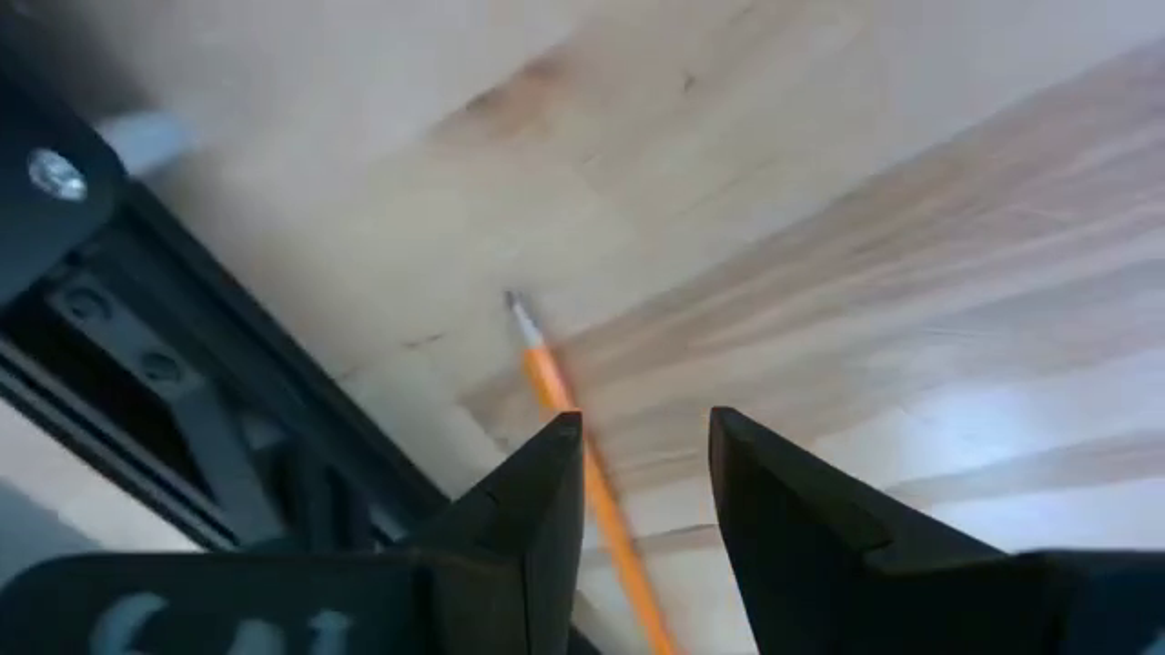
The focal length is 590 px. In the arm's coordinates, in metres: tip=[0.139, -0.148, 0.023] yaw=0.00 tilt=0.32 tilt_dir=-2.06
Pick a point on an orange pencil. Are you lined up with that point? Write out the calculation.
Orange pencil: pixel (548, 381)
Going straight down, the gripper lands at: (654, 331)
Error right in the picture ≈ -0.025 m
Error up in the picture ≈ -0.016 m
Picture right, in the arm's axes = (cos(yaw), sin(yaw)) = (cos(0.00), sin(0.00)) = (1.000, 0.000)
Picture up, in the arm's axes = (-sin(yaw), cos(yaw)) = (0.000, 1.000)
Move = error right * picture right + error up * picture up = -0.025 * (1.000, 0.000) + (-0.016) * (0.000, 1.000) = (-0.025, -0.016) m
Target = tip + move = (0.139, -0.148) + (-0.025, -0.016) = (0.114, -0.164) m
Distance to move = sqrt((-0.025)^2 + (-0.016)^2) = 0.030 m
Lined up (within 0.02 m)? 0.030 >= 0.02, so no
